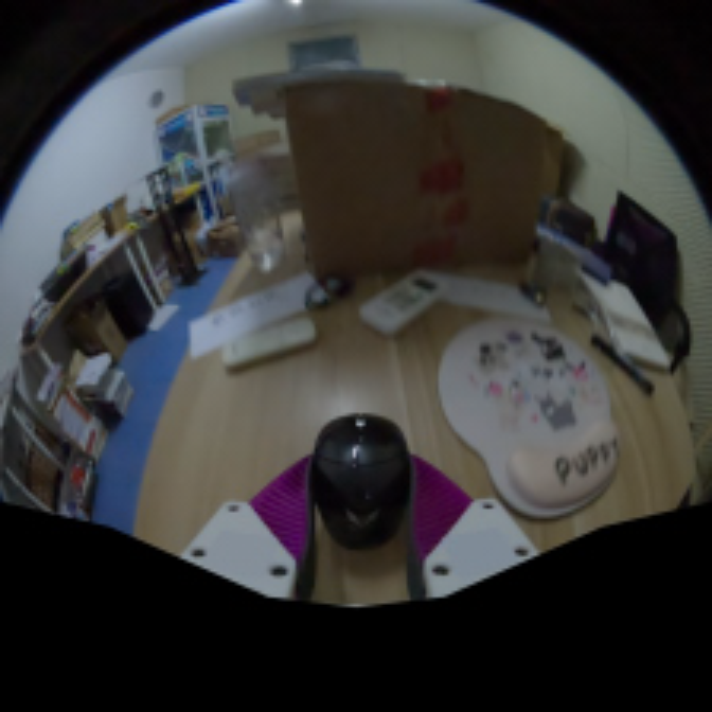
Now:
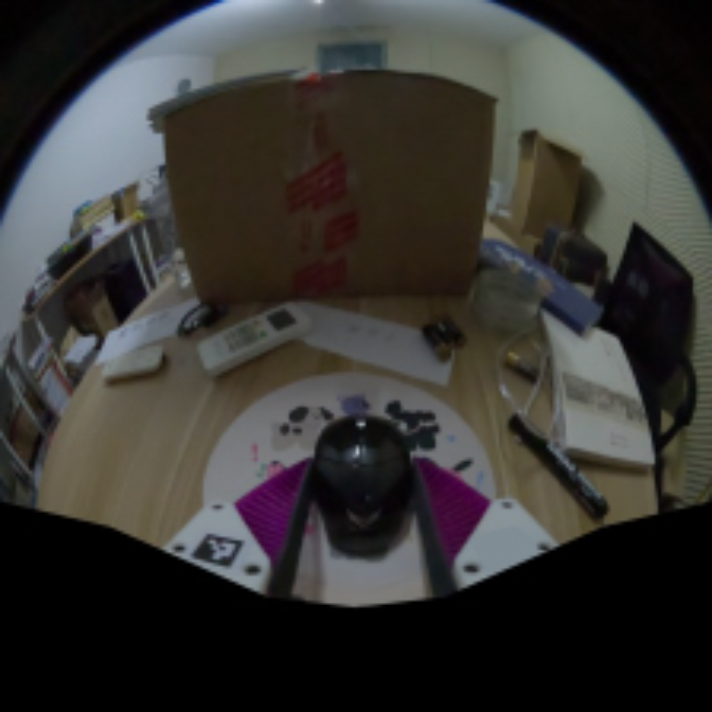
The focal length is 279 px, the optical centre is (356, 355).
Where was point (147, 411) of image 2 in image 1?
[330, 380]
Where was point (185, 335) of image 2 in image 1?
[319, 309]
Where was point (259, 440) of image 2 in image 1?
[470, 372]
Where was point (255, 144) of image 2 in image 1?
[395, 135]
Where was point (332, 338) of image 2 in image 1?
[465, 297]
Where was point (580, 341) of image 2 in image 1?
[606, 290]
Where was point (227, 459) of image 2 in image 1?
[455, 392]
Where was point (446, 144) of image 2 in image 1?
[522, 154]
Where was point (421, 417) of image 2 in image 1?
[551, 341]
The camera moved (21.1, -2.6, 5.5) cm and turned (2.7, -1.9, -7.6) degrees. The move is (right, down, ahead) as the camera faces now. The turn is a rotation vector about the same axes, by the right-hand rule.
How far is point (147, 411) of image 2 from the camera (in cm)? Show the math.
In image 1: (330, 380)
Lens distortion: too large to triangulate
Depth ≈ 24.1 cm
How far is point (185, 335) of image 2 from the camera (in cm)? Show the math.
In image 1: (319, 309)
Lens distortion: too large to triangulate
Depth ≈ 33.9 cm
